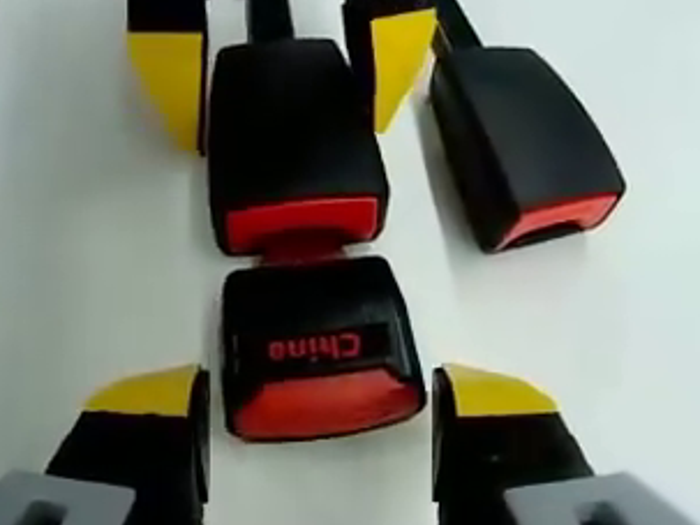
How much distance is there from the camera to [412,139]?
0.181 meters

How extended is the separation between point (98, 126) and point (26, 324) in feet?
0.268

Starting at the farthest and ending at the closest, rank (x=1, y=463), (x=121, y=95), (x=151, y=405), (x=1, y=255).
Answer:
(x=121, y=95) → (x=1, y=255) → (x=1, y=463) → (x=151, y=405)

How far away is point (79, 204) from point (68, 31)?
0.322 feet

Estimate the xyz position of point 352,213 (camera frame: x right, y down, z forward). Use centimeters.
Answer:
(0.1, -1.4, 13.9)

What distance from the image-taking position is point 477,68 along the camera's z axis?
0.527ft

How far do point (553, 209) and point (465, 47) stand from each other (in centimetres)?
8.1

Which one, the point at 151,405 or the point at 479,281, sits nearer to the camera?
the point at 151,405

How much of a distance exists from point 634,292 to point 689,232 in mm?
51

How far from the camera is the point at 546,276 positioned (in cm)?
16.7

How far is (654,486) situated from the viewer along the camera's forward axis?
0.464ft

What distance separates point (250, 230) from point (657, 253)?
0.163m

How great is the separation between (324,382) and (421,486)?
0.052m

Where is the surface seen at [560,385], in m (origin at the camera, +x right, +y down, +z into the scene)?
(0.071, 0.044, 0.153)

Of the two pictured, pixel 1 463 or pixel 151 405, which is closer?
pixel 151 405

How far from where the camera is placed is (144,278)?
0.487ft

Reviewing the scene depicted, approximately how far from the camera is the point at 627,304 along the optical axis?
0.549 ft

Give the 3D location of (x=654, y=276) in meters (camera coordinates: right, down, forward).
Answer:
(0.124, 0.012, 0.174)

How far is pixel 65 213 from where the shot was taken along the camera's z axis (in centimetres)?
15.1

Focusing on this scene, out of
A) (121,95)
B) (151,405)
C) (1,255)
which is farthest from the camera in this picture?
(121,95)

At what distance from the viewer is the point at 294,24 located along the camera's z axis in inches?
7.79

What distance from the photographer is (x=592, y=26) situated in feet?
0.750

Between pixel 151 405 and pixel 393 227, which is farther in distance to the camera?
pixel 393 227
